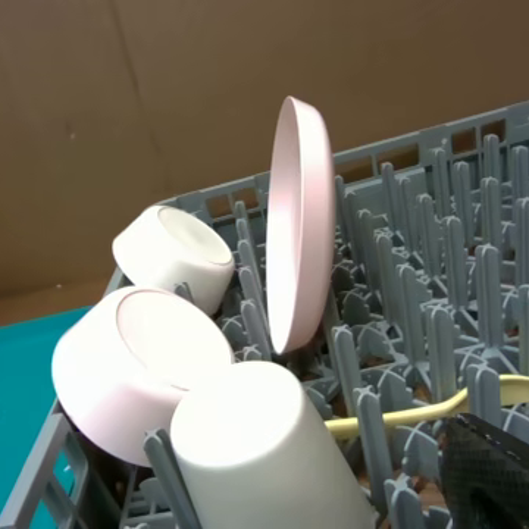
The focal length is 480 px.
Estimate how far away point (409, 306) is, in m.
0.352
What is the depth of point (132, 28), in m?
0.539
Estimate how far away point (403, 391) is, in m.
0.311
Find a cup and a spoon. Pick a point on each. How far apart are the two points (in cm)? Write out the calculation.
Cup: pixel (144, 347), depth ~ 27.6 cm
Spoon: pixel (522, 388), depth ~ 27.8 cm
Gap in the image plane ~ 22.3 cm
Depth gap = 27.8 - 27.6 = 0.2 cm
Total distance = sqrt(gap in the image plane**2 + depth gap**2) = sqrt(22.3**2 + 0.2**2) = 22.3 cm
